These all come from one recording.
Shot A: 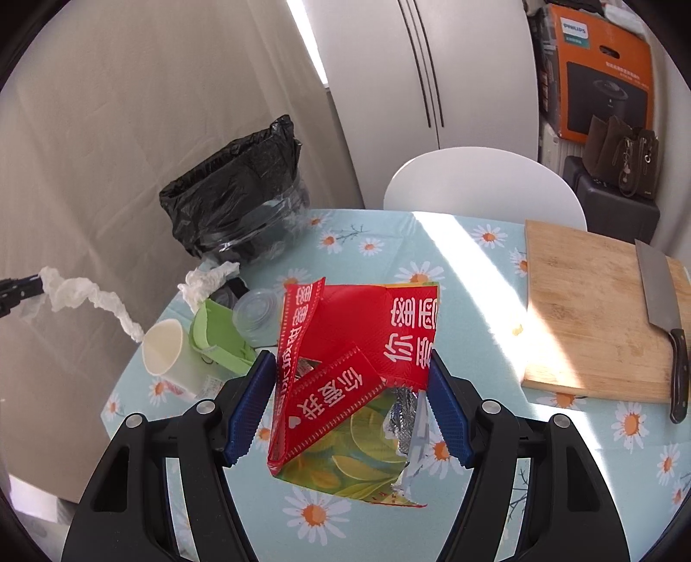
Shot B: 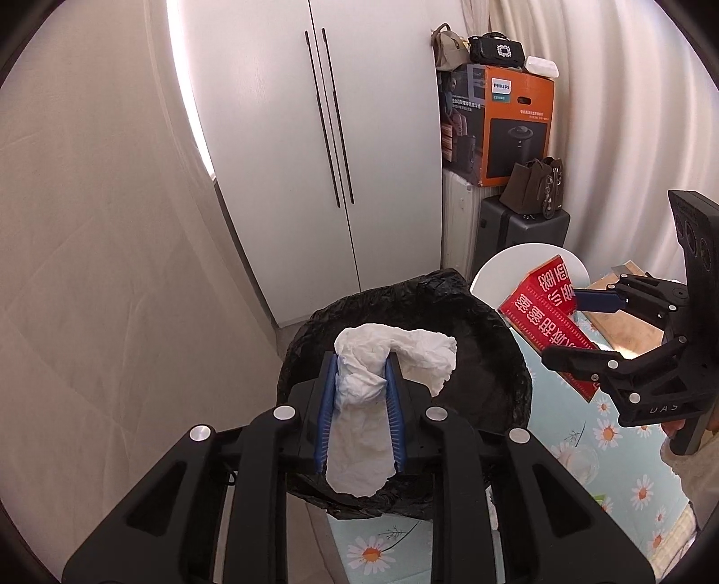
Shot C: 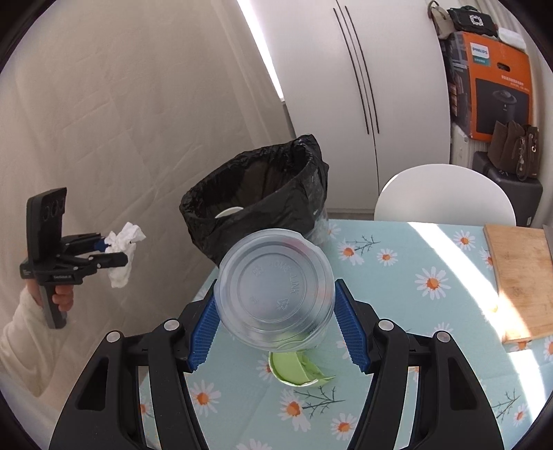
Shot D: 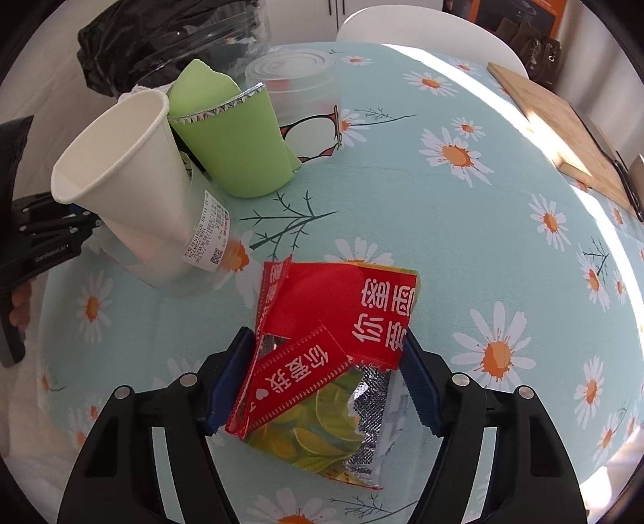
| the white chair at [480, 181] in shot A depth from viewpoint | 401 millimetres |
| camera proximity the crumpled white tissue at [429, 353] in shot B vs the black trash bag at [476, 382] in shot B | the crumpled white tissue |
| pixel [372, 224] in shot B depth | 1280 millimetres |
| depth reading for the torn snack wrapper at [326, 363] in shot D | 100 millimetres |
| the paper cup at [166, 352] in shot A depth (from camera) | 239 millimetres |
